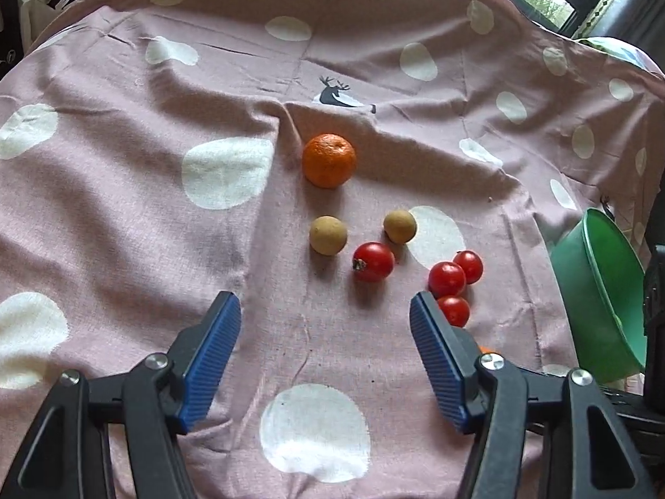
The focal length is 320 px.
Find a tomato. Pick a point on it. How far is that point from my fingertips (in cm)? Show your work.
Where the fingertips would meet: at (330, 300), depth ~ 13.1 cm
Tomato: at (374, 262), depth ~ 21.4 cm
Forward = object depth - fingertip depth = 21.4 - 13.1 = 8.3 cm
Right of the fingertips ~ 3.0 cm
Down from the fingertips ~ -0.4 cm
Distance = sqrt(forward**2 + right**2 + down**2) = sqrt(8.3**2 + 3.0**2 + (-0.4)**2) = 8.8 cm
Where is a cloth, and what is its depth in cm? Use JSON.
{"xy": [125, 181], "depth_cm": 19.3}
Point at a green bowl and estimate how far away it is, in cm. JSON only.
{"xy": [585, 274], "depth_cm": 22.2}
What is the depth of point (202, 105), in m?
0.238
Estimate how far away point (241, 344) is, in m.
0.158
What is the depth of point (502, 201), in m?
0.322
